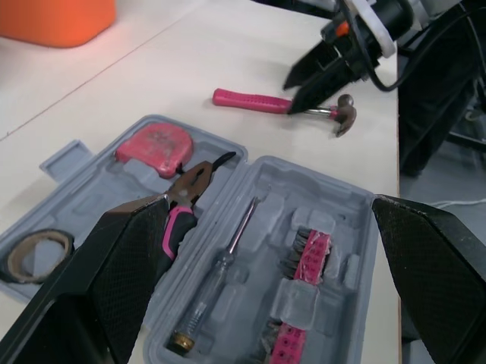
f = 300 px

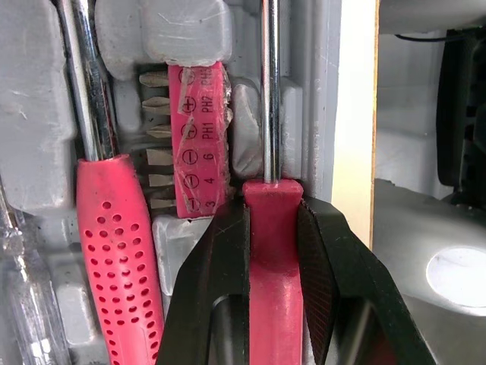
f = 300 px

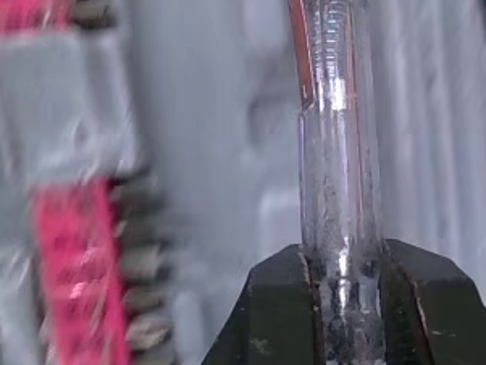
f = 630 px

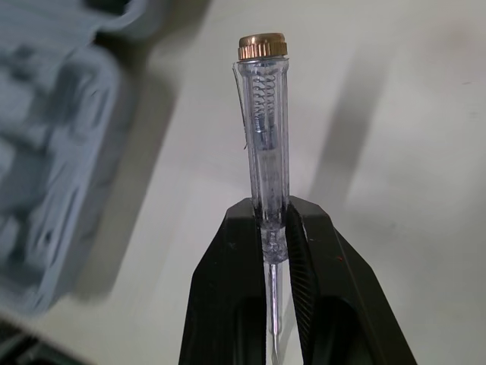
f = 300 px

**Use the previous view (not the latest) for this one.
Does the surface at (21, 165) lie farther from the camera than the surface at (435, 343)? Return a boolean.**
True

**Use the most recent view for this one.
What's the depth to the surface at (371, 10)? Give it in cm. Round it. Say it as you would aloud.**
Eleven centimetres.

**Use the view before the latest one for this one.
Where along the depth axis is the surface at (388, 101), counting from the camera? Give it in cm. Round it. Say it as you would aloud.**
Thirteen centimetres.

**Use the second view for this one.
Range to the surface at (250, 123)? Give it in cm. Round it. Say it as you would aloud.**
Ten centimetres.

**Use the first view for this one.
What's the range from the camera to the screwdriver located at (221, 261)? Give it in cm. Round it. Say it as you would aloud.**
Twenty-two centimetres.

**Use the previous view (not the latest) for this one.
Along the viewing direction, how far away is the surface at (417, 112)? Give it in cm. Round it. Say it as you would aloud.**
Thirteen centimetres.

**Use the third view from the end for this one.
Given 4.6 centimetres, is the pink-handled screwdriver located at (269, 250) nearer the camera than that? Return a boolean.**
False

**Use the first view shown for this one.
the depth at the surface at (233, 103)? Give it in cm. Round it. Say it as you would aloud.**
Thirty-seven centimetres.

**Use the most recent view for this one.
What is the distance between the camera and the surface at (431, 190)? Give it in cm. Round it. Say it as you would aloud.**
Eleven centimetres.

